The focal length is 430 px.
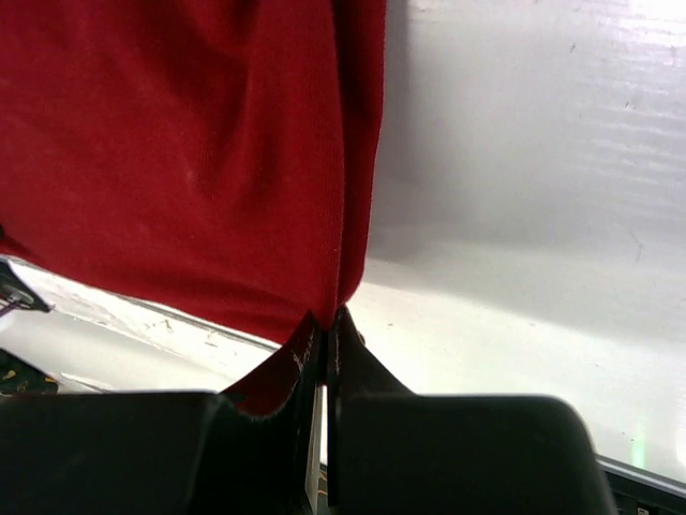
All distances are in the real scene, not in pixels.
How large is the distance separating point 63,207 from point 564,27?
0.718 ft

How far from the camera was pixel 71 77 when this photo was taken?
146mm

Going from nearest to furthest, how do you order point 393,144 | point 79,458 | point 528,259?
point 79,458, point 393,144, point 528,259

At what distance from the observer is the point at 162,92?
136 mm

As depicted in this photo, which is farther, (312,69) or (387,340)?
(387,340)

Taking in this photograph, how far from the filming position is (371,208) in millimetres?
153

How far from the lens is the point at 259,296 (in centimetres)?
17.7

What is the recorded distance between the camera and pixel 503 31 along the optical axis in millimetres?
95

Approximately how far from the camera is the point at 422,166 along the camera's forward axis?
132 millimetres

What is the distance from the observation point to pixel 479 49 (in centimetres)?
10.0

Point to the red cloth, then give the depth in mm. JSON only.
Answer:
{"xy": [182, 161], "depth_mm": 153}

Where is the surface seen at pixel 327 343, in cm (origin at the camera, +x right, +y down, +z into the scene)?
(-0.5, 2.1, 10.9)

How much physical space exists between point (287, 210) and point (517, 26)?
0.284 ft

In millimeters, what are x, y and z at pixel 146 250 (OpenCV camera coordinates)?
(-94, -5, 200)

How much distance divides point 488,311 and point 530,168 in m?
0.076

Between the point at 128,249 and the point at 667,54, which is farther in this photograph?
the point at 128,249

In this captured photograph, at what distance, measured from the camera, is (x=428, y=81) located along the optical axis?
11.0 centimetres

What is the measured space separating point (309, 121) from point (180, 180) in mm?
67
